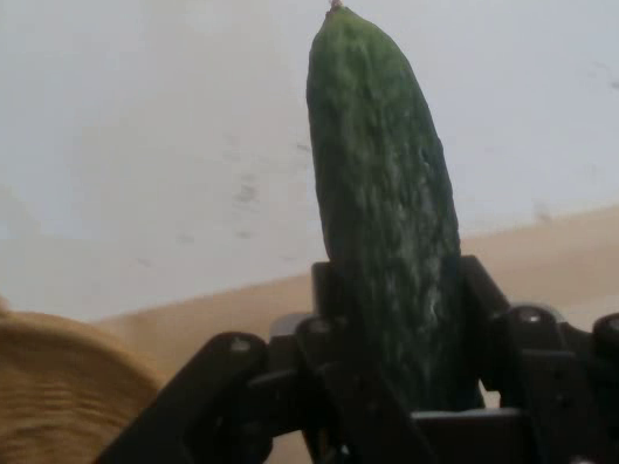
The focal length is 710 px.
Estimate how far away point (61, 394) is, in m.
0.36
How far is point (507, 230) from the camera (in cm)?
40.4
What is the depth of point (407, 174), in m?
0.16
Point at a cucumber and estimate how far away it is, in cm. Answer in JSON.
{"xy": [390, 226], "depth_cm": 15.6}
